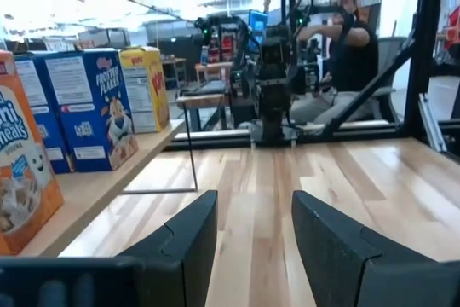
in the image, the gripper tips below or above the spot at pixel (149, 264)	Above.
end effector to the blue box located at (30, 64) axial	0.172 meters.
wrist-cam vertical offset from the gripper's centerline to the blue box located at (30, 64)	0.048 meters up.
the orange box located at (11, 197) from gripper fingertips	0.168 meters.
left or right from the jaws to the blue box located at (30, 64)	Left.
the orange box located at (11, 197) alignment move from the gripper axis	0.154 meters left, 0.030 meters down.
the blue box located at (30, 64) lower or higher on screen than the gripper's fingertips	Higher.
